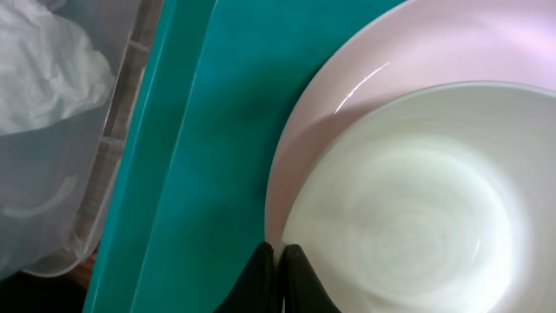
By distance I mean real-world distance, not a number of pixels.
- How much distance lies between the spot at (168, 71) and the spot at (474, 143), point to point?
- 5.2 inches.
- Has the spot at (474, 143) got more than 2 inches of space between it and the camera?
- Yes.
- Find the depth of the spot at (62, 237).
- 5.4 inches.
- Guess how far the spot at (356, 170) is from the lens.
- 4.5 inches.
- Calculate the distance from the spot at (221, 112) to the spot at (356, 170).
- 2.6 inches.
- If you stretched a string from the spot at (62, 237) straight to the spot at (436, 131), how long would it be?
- 7.0 inches.
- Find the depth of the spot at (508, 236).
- 4.6 inches.
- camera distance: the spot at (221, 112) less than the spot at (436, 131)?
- No.
